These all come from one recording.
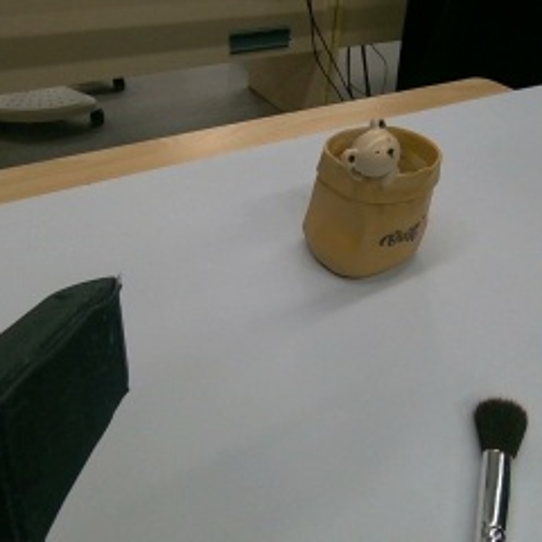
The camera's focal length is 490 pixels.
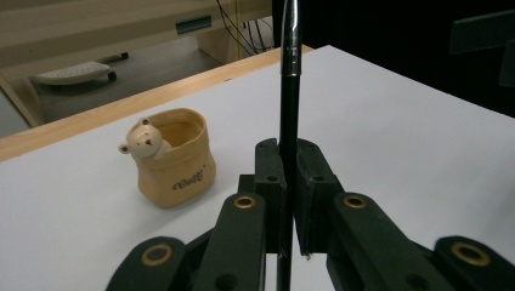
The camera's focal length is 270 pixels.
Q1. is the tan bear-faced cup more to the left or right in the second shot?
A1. left

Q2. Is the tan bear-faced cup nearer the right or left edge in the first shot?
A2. right

